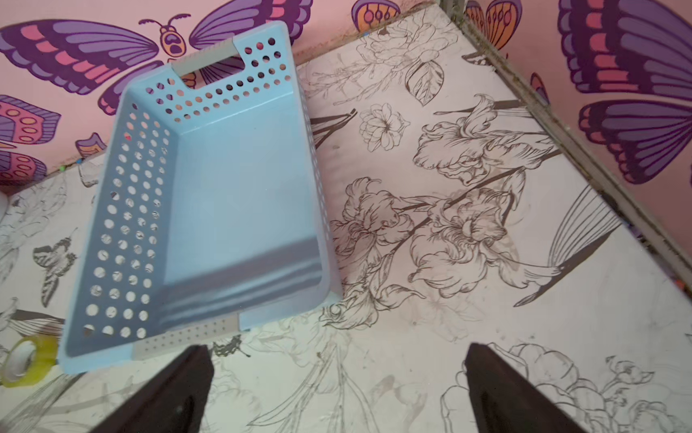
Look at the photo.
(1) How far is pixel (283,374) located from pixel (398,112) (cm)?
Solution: They're about 27.8 cm apart.
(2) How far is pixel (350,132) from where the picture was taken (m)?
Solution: 0.322 m or so.
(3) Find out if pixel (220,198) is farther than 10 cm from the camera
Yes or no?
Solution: Yes
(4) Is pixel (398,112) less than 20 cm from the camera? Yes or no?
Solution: No
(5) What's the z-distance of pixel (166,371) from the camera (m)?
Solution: Looks like 0.080 m.
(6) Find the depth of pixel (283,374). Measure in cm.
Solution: It's about 23.6 cm away.
